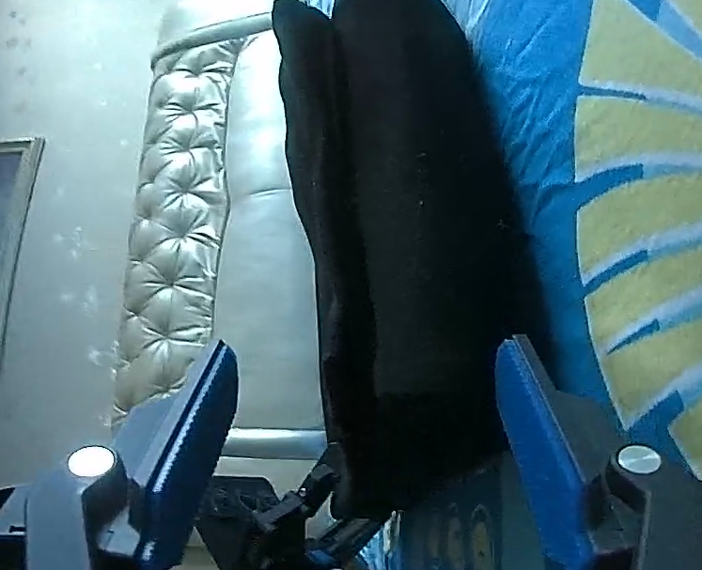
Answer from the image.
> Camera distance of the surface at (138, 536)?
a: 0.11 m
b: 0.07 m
b
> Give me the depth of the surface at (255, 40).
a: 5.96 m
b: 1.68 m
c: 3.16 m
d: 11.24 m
b
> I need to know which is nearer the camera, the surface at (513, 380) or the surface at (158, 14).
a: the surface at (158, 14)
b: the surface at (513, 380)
b
